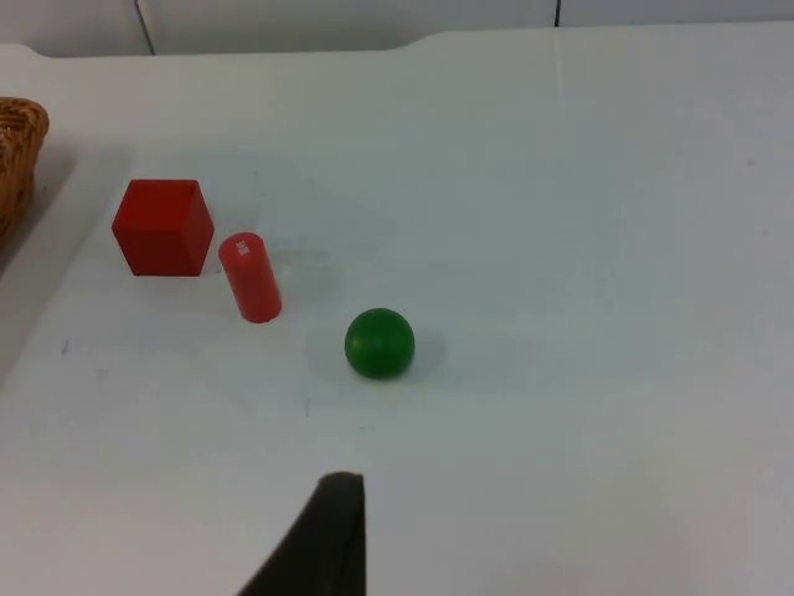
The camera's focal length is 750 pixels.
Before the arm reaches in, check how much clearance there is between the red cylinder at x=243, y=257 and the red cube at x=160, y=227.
47 mm

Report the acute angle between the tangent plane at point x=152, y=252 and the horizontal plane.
87 degrees

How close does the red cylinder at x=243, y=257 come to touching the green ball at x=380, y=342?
66 mm

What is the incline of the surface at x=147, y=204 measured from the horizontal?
2 degrees

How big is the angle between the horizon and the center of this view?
48 degrees

